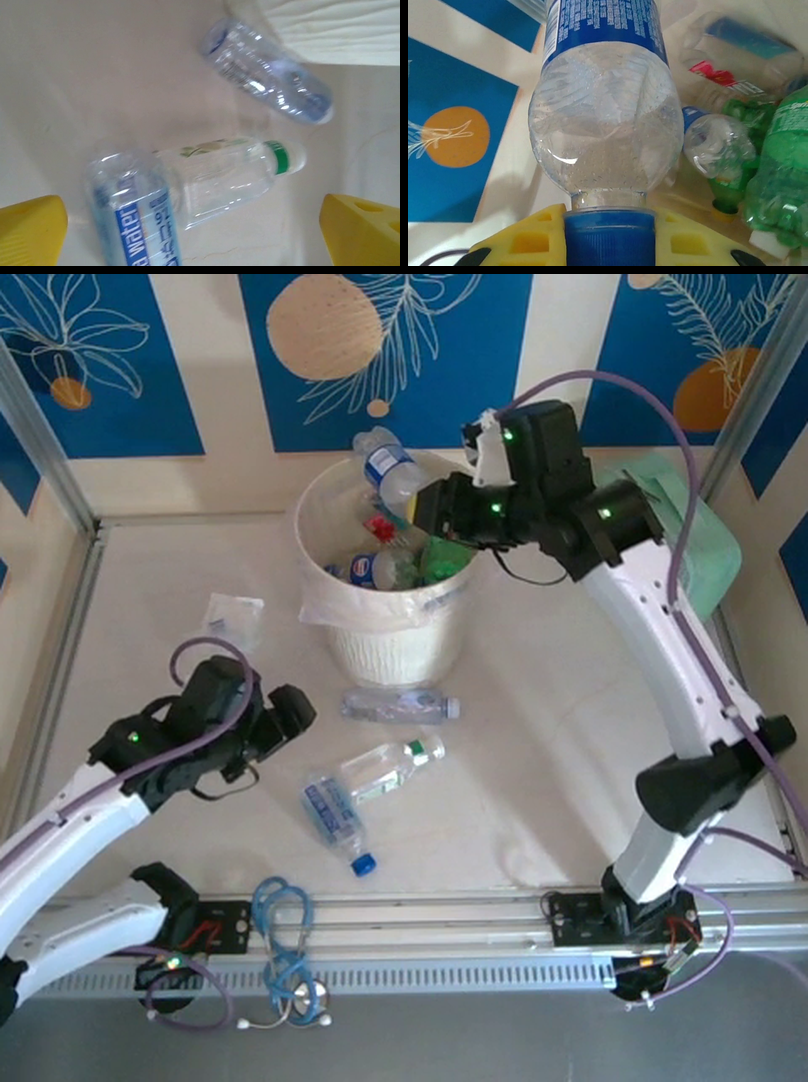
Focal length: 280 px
Question: Determine which is closer to the fingertips between the green-cap bottle at [223, 176] and the blue-label bottle at [138, 220].
Answer: The blue-label bottle

